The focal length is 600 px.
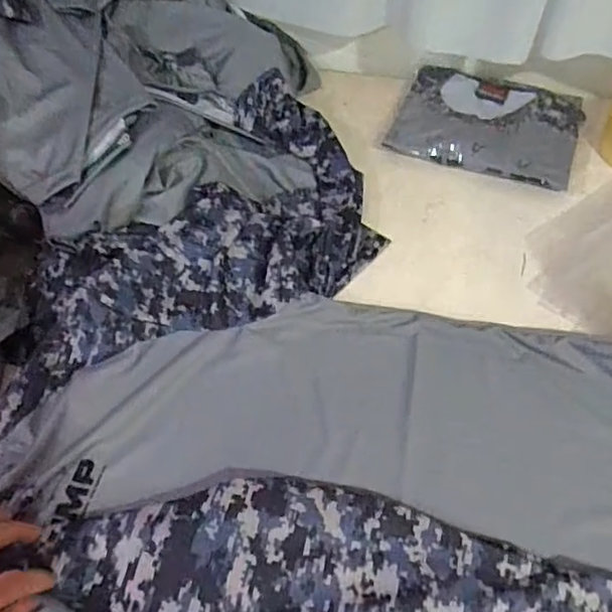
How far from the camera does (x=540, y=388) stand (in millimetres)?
519

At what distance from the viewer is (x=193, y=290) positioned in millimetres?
586

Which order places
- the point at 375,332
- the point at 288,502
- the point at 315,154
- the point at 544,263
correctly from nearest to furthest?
the point at 288,502
the point at 375,332
the point at 544,263
the point at 315,154

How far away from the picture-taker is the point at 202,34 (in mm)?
736

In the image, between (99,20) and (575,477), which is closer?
(575,477)

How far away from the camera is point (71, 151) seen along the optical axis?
1.869ft

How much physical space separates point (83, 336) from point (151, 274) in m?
0.09

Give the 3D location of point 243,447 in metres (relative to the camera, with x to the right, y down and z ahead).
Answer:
(-0.053, 0.119, 0.505)

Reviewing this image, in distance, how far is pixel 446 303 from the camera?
23.53 inches

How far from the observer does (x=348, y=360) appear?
0.54 metres

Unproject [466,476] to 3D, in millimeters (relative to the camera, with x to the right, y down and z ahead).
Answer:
(130, 139, 487)

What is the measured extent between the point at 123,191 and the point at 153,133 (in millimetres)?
67

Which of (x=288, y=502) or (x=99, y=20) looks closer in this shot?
(x=288, y=502)

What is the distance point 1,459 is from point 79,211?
22.8cm

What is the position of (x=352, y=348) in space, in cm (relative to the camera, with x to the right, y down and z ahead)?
(4.3, 3.9, 54.7)

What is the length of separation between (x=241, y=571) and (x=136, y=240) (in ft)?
1.07

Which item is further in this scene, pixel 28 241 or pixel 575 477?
pixel 28 241

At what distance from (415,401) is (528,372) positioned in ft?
0.34

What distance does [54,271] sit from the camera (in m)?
0.58

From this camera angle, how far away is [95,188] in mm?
563

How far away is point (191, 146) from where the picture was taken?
2.063ft

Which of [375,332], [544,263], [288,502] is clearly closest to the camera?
[288,502]

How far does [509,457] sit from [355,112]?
49.3 cm
